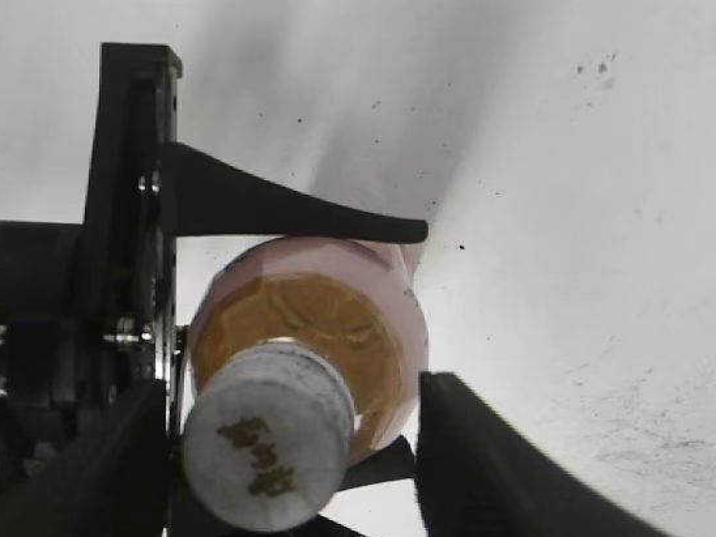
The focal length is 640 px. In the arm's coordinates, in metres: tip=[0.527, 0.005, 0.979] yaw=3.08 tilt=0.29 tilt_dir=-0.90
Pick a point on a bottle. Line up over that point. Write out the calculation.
Bottle: at (311, 320)
Spot straight below the gripper: (295, 423)
Gap right in the image ~ -0.001 m
Gap up in the image ~ 0.014 m
Image right, in the arm's axes = (cos(yaw), sin(yaw)) = (cos(3.08), sin(3.08)) = (-0.998, 0.062)
Image up, in the arm's axes = (-sin(yaw), cos(yaw)) = (-0.062, -0.998)
Move = gap right * image right + gap up * image up = -0.001 * (-0.998, 0.062) + 0.014 * (-0.062, -0.998) = (0.000, -0.014) m
Goal = tip + move = (0.527, 0.005) + (0.000, -0.014) = (0.527, -0.009) m
Length of the move = sqrt(0.000**2 + (-0.014)**2) = 0.014 m
Lined up already (within 0.02 m)? 0.014 < 0.02, so yes
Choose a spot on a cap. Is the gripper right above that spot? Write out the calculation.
Cap: at (268, 451)
Spot straight below the gripper: (295, 423)
Gap right in the image ~ -0.002 m
Gap up in the image ~ 0.001 m
Image right, in the arm's axes = (cos(yaw), sin(yaw)) = (cos(3.08), sin(3.08)) = (-0.998, 0.062)
Image up, in the arm's axes = (-sin(yaw), cos(yaw)) = (-0.062, -0.998)
Move = gap right * image right + gap up * image up = -0.002 * (-0.998, 0.062) + 0.001 * (-0.062, -0.998) = (0.002, -0.001) m
Goal = tip + move = (0.527, 0.005) + (0.002, -0.001) = (0.529, 0.004) m
Length of the move = sqrt(0.002**2 + (-0.001)**2) = 0.002 m
Lined up (within 0.02 m)? 0.002 < 0.02, so yes
